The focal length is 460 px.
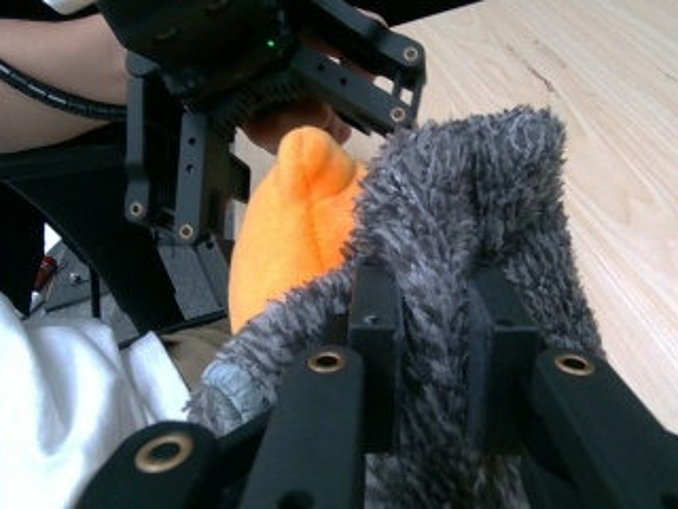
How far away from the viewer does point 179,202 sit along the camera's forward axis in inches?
6.78

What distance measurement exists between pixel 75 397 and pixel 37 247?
1200 mm

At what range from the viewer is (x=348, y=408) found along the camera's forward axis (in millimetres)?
58

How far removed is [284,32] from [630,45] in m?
0.349

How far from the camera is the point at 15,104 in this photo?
33.8 cm

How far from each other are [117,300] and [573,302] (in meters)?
0.551

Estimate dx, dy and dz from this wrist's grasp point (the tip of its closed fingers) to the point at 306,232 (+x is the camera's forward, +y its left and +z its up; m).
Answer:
(0.025, 0.027, 0.013)

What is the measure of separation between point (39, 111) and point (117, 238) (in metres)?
0.162

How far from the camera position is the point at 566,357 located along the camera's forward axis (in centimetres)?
6.7

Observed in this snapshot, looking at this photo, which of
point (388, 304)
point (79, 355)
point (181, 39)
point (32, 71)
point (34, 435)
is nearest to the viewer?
point (388, 304)

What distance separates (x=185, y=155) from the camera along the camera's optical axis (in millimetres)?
173

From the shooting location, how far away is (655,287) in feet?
0.727

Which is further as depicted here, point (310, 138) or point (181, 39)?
point (181, 39)

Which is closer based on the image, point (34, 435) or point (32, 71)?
point (34, 435)

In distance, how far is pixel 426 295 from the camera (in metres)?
0.082

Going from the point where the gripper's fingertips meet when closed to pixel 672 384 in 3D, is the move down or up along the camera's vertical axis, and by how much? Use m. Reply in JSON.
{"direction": "down", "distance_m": 0.051}

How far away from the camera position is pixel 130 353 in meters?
0.386

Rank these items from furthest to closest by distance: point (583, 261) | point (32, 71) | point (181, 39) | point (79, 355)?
point (79, 355)
point (32, 71)
point (583, 261)
point (181, 39)

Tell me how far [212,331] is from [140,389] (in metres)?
0.070

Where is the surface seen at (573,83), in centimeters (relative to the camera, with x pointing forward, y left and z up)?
(35.2, -18.7, 13.6)

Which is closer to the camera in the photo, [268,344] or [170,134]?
[268,344]

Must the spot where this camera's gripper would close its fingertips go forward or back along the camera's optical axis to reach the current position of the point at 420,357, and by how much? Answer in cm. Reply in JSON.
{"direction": "back", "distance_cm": 3.0}

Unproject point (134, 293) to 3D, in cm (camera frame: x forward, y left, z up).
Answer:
(53.4, 22.7, -4.4)

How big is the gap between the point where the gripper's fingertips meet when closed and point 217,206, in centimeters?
9.6

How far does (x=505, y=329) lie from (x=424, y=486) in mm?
33

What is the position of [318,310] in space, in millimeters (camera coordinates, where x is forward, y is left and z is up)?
(90, 4, -11)

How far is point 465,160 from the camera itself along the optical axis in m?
0.076
